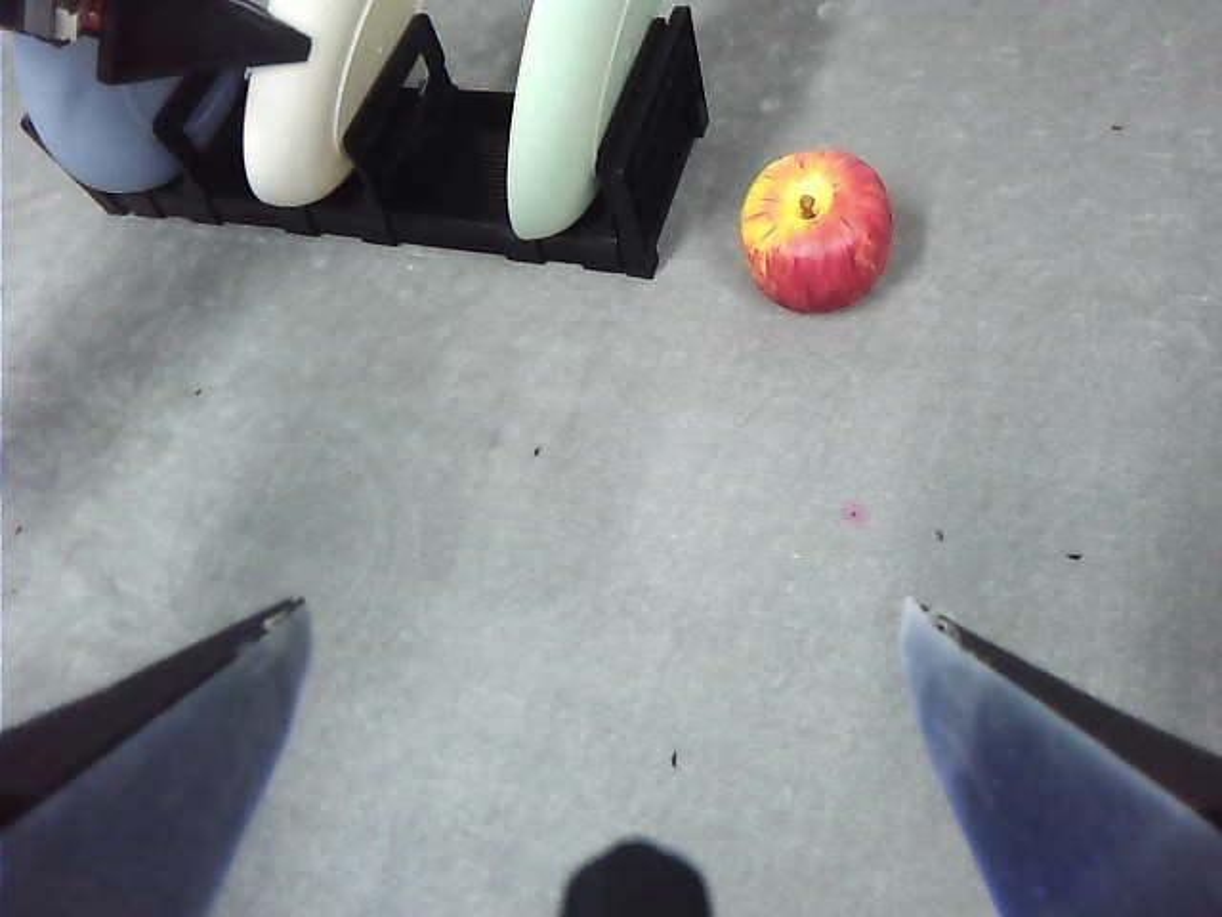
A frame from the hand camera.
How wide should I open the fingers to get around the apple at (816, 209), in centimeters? I'd say 6.8 centimeters.
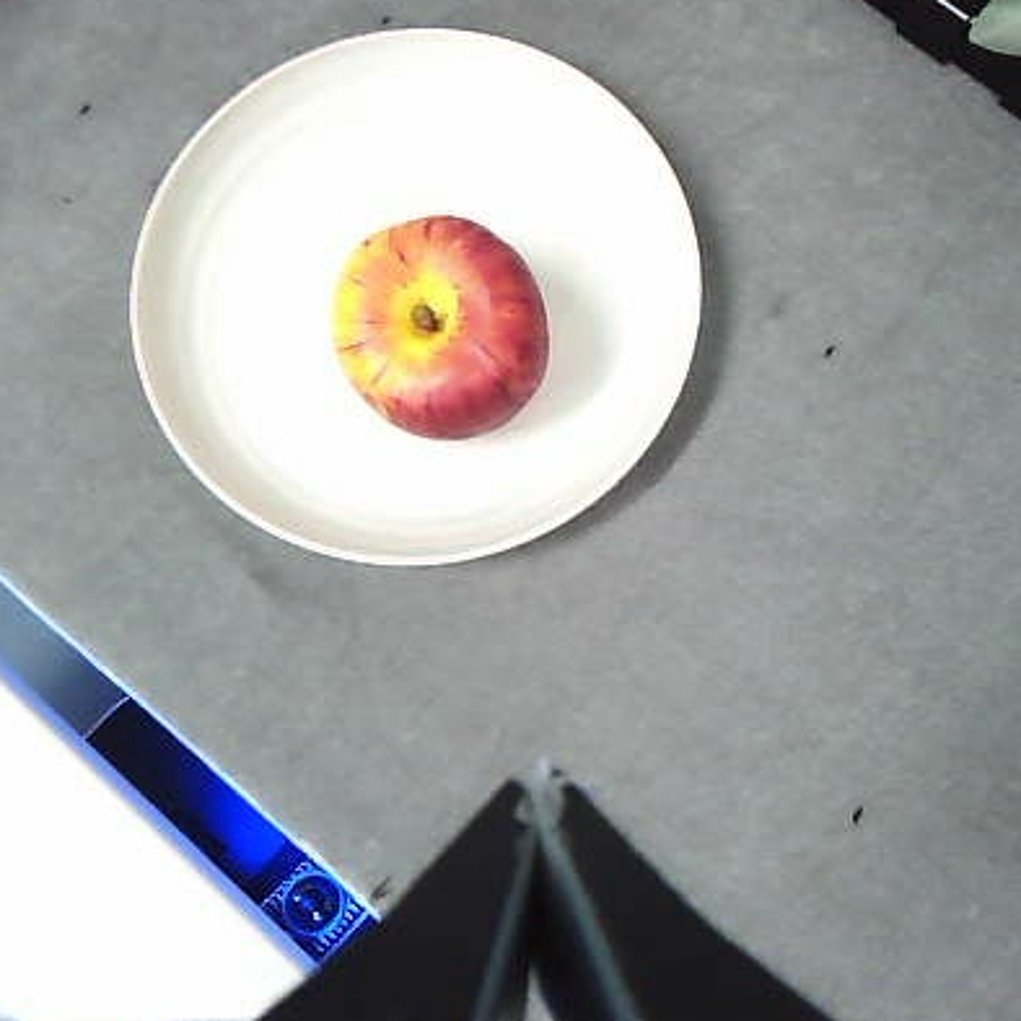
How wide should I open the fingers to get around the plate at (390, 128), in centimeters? I'd say 20.1 centimeters.
